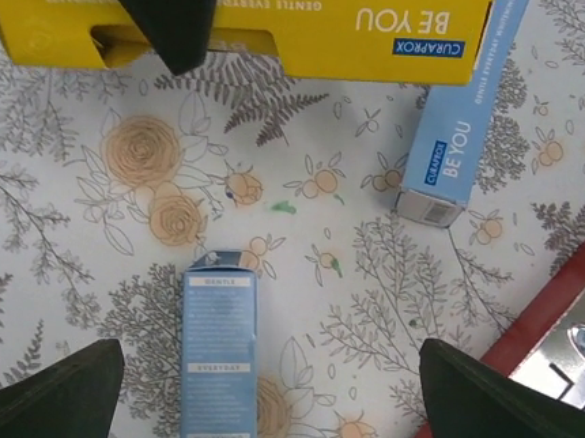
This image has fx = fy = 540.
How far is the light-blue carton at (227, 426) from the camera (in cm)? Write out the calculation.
Physical size ≈ 3.2 cm
Edges: (179, 426), (255, 427)
Size in the image = √((255 - 179)² + (427 - 426)²) = 76 px
Depth = focal length · physical size / size in the image = 540 · 3.2 / 76 = 22.7 cm
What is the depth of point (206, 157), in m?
0.283
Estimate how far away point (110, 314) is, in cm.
26.8
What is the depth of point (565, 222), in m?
0.294
